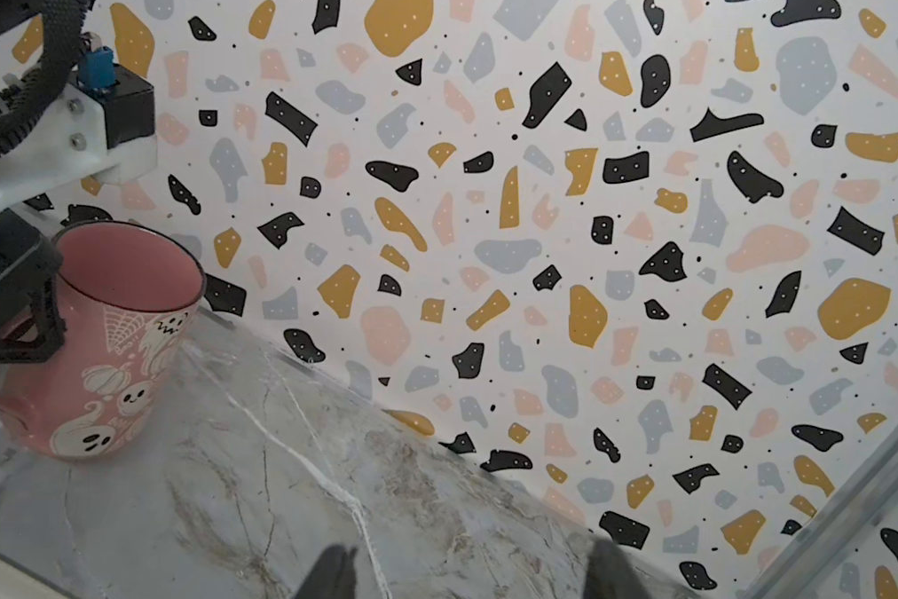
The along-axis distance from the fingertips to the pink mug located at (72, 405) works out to 8 inches.
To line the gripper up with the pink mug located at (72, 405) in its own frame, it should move 9 inches to the left and 6 inches down.
